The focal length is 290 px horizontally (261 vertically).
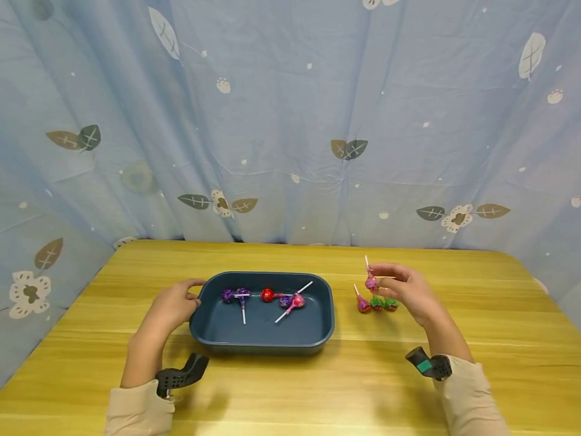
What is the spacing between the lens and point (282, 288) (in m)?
0.60

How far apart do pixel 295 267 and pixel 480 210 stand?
478 mm

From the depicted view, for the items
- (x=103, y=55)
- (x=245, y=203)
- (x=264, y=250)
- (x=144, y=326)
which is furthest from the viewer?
(x=264, y=250)

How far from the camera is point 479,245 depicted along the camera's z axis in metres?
0.71

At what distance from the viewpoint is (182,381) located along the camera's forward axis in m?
0.36

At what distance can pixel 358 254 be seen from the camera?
718mm

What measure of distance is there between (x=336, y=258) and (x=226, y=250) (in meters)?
0.28

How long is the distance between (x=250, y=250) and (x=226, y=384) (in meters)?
0.34

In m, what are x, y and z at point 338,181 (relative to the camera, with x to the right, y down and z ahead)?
(0.102, -0.085, 0.607)

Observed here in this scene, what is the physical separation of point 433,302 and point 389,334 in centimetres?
17.1

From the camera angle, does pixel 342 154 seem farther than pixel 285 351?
Yes

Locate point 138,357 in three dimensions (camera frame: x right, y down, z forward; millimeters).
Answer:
(-192, 195, 369)

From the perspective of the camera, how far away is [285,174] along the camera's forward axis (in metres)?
0.60

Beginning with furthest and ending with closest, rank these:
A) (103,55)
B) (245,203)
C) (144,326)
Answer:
(245,203) > (103,55) > (144,326)

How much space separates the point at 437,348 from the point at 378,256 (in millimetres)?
334

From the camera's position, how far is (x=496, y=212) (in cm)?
65.7

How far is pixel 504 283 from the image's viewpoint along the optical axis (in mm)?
619

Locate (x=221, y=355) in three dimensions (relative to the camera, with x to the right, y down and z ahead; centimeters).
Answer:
(-11.9, 26.4, 49.9)

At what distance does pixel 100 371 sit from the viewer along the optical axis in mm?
472

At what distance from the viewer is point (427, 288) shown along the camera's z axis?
42.4 cm

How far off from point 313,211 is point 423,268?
29.8 centimetres

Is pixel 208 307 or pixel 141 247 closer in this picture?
pixel 208 307

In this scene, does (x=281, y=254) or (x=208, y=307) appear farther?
(x=281, y=254)
